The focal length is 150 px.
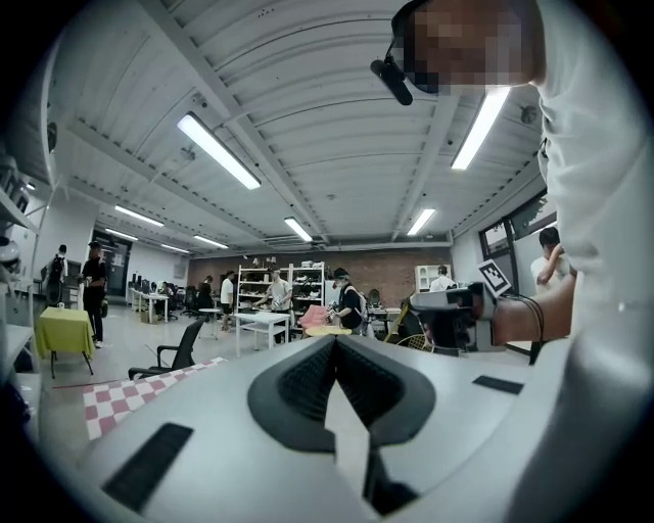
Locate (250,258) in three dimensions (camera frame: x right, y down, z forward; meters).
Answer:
(-2.701, -0.052, 4.996)

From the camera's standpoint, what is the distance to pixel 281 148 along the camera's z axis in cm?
164.6

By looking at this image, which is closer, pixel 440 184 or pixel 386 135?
pixel 386 135

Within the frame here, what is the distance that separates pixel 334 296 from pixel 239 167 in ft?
11.638

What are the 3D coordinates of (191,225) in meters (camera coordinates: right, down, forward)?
(-4.048, -1.041, 3.599)

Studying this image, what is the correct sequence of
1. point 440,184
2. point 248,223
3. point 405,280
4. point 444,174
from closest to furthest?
point 444,174, point 440,184, point 248,223, point 405,280

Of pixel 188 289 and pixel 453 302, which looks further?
pixel 188 289

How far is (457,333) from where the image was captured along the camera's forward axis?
20.9 centimetres

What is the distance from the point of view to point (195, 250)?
15.858 ft

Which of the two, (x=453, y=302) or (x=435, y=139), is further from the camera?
(x=435, y=139)

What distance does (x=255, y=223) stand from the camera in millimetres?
3813

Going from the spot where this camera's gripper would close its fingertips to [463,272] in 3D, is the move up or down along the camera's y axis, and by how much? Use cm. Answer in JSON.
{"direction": "down", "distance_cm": 28.4}

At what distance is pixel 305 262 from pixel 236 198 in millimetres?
2543

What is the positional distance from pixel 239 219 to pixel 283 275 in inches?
85.35

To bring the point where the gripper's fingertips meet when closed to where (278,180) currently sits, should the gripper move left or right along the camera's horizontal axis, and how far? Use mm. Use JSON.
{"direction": "left", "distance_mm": 718}

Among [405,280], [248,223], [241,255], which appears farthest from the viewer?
[241,255]

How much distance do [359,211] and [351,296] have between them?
2.003 metres

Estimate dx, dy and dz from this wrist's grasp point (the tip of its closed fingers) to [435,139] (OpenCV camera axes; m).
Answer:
(1.123, -1.340, 1.073)

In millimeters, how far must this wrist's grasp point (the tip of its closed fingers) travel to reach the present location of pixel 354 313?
2110

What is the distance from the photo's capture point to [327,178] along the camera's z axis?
2235mm

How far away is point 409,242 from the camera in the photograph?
14.031ft

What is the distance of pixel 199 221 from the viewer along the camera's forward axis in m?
3.419

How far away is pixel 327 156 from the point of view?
1.820 metres

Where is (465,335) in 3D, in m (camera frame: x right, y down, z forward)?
(0.233, 0.129, 0.196)

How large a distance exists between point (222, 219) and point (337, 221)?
2.750 metres

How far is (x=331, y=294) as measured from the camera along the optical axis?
412.6 cm

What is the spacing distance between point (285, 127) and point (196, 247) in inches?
222.84
